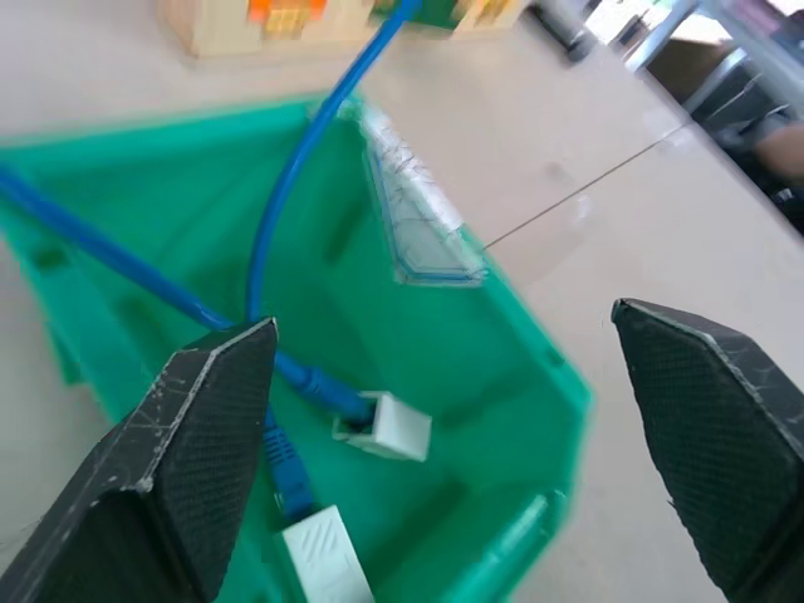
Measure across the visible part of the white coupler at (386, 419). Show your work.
Actual size ≈ 2.4 cm
Opposite edges: (375, 454), (394, 396)
Size in pixels = √((394 - 375)² + (454 - 396)²) = 61 px
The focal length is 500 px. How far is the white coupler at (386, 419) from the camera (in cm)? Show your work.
Depth = focal length × actual size / size in pixels = 500 × 2.4 / 61 = 19.7 cm
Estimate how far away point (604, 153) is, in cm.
46.0
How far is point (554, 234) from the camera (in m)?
0.35
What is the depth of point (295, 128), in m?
0.17
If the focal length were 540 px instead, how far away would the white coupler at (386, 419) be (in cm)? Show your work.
Depth = focal length × actual size / size in pixels = 540 × 2.4 / 61 = 21.2 cm
